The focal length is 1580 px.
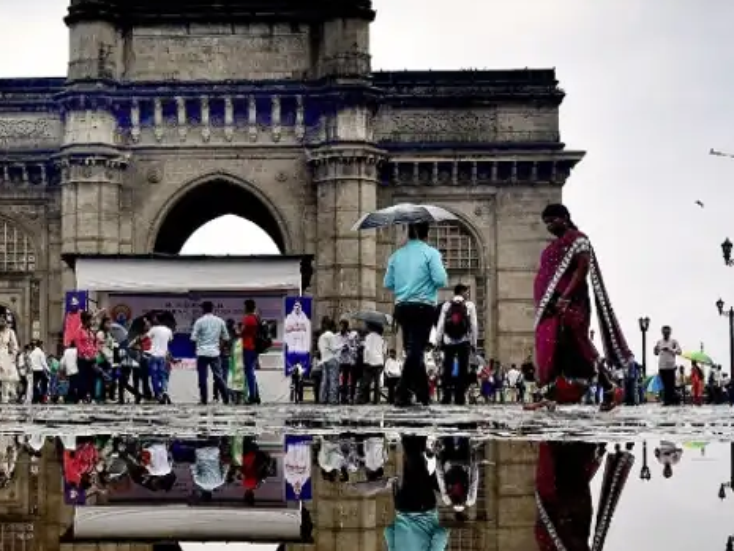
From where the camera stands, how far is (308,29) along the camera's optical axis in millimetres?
40463

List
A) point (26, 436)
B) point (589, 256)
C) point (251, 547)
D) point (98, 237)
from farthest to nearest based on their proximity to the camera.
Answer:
point (98, 237) → point (589, 256) → point (26, 436) → point (251, 547)

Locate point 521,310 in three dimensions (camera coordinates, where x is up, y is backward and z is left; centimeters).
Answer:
(-87, -4043, -388)

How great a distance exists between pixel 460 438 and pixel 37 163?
33.1 metres

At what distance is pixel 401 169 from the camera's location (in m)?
41.0

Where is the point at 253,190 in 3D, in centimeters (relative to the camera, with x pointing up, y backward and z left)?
(217, -4007, 289)

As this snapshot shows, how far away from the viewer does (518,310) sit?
4043 centimetres

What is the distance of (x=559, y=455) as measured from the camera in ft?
24.3

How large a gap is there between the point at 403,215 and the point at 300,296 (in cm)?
497

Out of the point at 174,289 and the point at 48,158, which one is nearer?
the point at 174,289

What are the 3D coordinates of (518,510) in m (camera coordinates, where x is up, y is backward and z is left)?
(-0.71, -4.84, -0.45)

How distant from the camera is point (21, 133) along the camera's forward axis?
41167 millimetres

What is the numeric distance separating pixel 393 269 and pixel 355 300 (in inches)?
942

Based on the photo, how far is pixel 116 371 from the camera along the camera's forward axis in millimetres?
24574

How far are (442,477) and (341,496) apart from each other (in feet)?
2.99

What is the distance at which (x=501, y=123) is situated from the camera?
41567mm

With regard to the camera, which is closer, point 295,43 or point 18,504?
point 18,504

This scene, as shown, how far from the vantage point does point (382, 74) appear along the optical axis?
41598mm

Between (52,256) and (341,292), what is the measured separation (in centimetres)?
798

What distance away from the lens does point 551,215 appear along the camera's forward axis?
12571mm

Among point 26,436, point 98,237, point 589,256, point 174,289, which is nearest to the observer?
point 26,436

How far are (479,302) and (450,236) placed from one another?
1.97m

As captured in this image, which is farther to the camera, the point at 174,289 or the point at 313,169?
the point at 313,169
